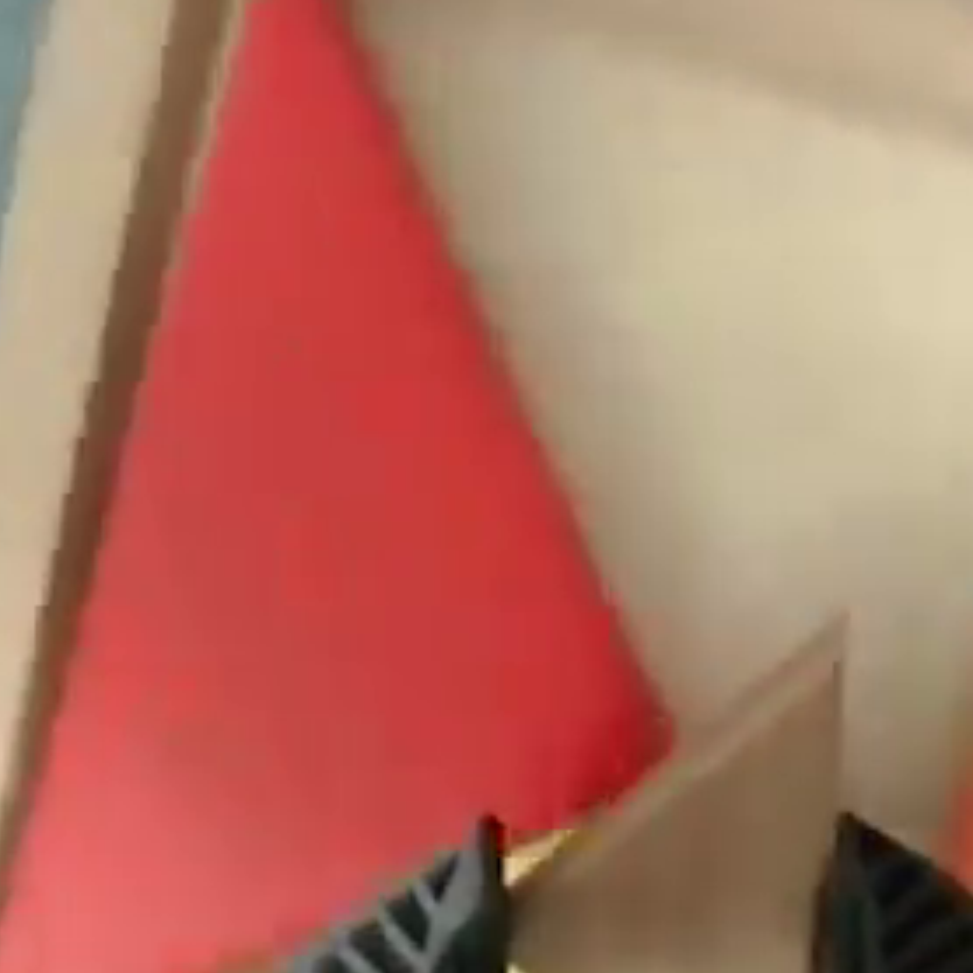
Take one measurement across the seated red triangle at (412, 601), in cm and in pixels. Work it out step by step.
Actual size ≈ 4.5 cm
Opposite edges: (101, 514), (637, 665)
Size in pixels = √((637 − 101)² + (665 − 514)²) = 557 px
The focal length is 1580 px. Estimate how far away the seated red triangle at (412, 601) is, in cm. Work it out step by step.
Depth = focal length × actual size / size in pixels = 1580 × 4.5 / 557 = 12.8 cm
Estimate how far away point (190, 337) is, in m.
0.12
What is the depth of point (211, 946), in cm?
13.3
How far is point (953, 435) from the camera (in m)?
0.12
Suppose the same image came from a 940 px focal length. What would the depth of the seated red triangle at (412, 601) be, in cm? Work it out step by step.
Depth = focal length × actual size / size in pixels = 940 × 4.5 / 557 = 7.6 cm
